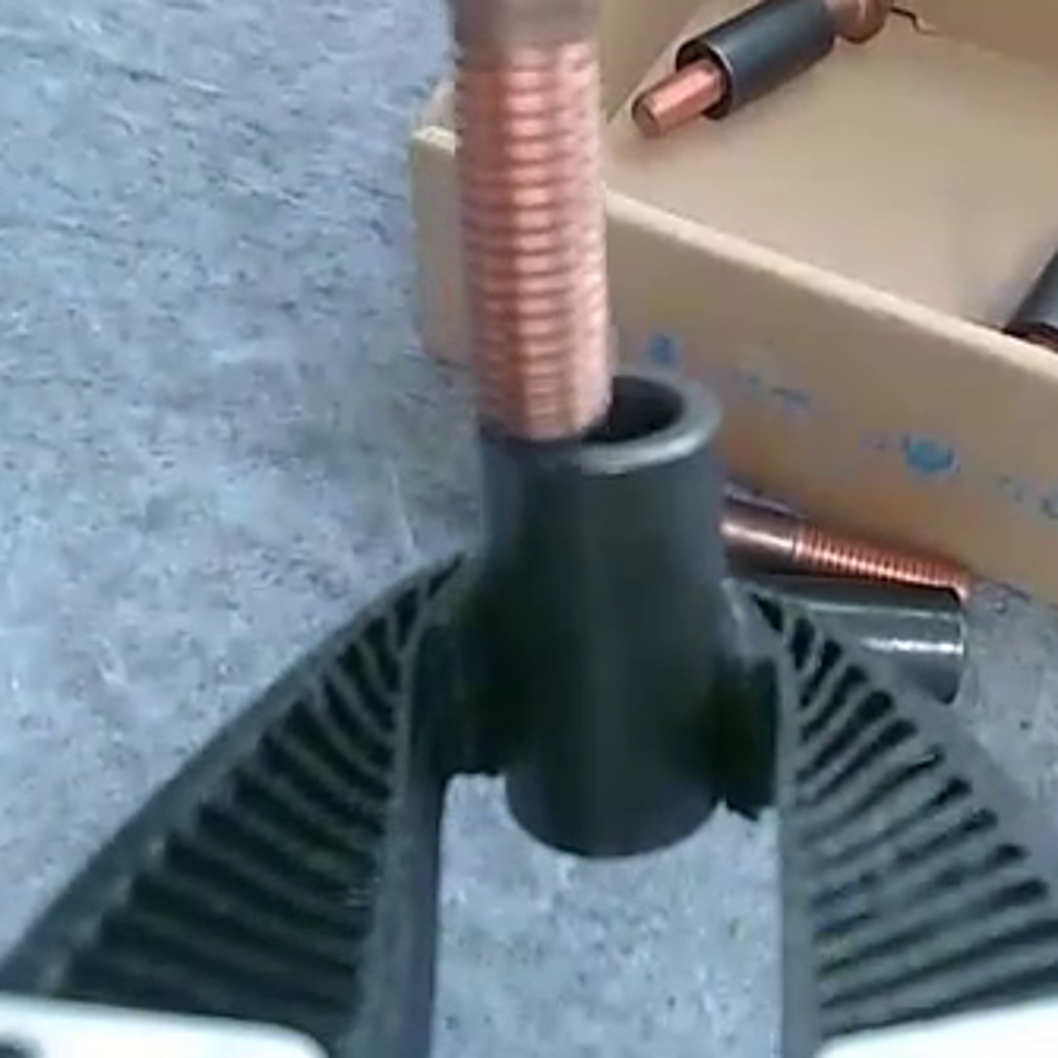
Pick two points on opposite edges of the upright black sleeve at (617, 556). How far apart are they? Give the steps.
True size ~ 3.8 cm
Opposite edges: (617, 380), (617, 857)
Apparent size = 857 - 380 = 477 px
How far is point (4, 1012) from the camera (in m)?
0.072
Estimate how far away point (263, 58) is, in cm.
31.1
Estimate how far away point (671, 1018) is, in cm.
18.5
